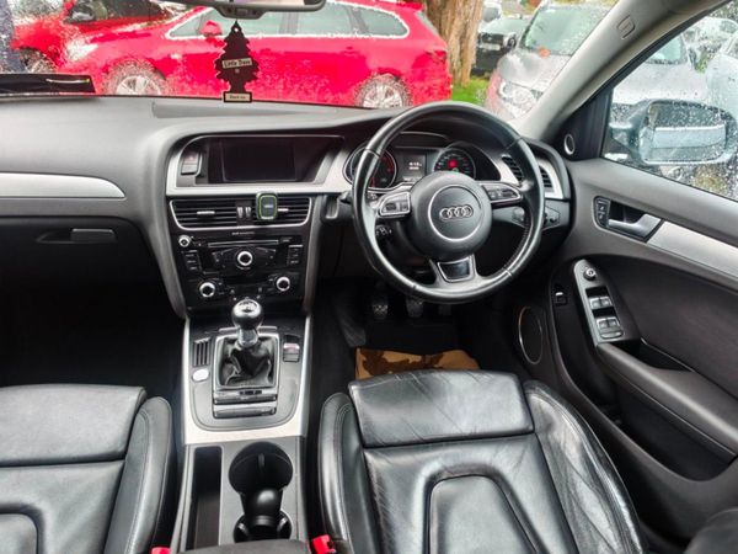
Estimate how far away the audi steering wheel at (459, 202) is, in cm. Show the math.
Edges: (447, 101), (447, 303)
Real size ≈ 38.5 cm
Size in the image = 303 − 101 = 202 px
Focal length ≈ 490 px
Depth = focal length × real size / size in the image = 490 × 38.5 / 202 = 93.4 cm
